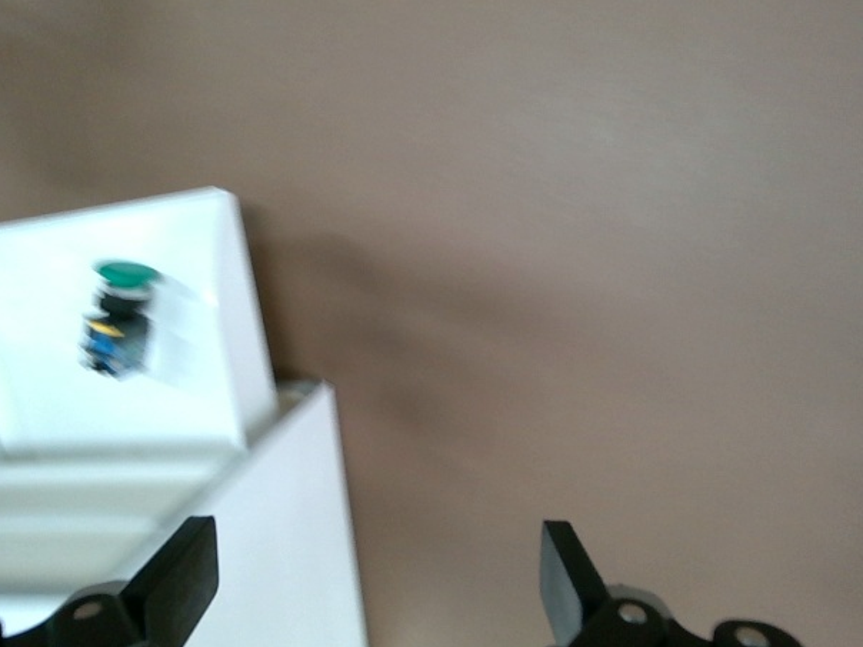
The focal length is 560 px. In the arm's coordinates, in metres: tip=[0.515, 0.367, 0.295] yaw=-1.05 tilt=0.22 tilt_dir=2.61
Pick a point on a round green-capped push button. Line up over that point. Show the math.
Round green-capped push button: at (123, 274)
Spot straight below the gripper: (472, 326)
Offset right in the picture ≈ -0.244 m
Offset up in the picture ≈ 0.050 m
Picture right, in the arm's axes = (cos(yaw), sin(yaw)) = (cos(-1.05), sin(-1.05)) = (0.498, -0.867)
Picture up, in the arm's axes = (-sin(yaw), cos(yaw)) = (0.867, 0.498)
Move = offset right × picture right + offset up × picture up = -0.244 × (0.498, -0.867) + 0.050 × (0.867, 0.498) = (-0.078, 0.236) m
Goal = tip + move = (0.515, 0.367) + (-0.078, 0.236) = (0.437, 0.603) m
Distance to move = √((-0.078)² + 0.236²) = 0.249 m
Lined up already (within 0.02 m)? 0.249 ≥ 0.02, so no
